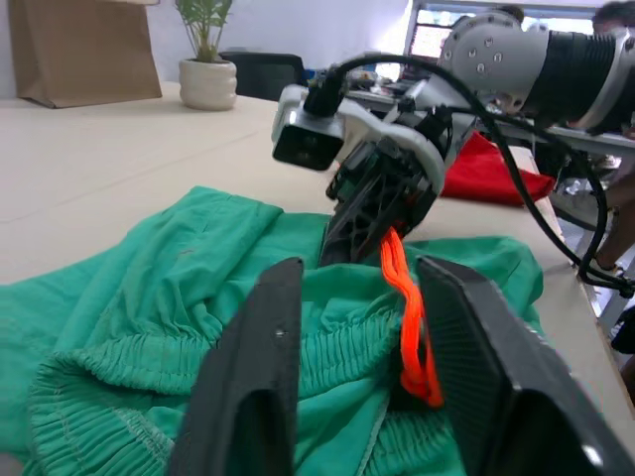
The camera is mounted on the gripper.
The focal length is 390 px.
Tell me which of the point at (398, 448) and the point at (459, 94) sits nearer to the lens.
The point at (398, 448).
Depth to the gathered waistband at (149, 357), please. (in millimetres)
146 mm or so.
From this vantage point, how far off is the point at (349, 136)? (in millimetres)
Roughly 246 mm from the viewpoint.
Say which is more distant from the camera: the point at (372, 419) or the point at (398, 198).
The point at (398, 198), I'd say.
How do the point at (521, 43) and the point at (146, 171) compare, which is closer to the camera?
The point at (521, 43) is in front.
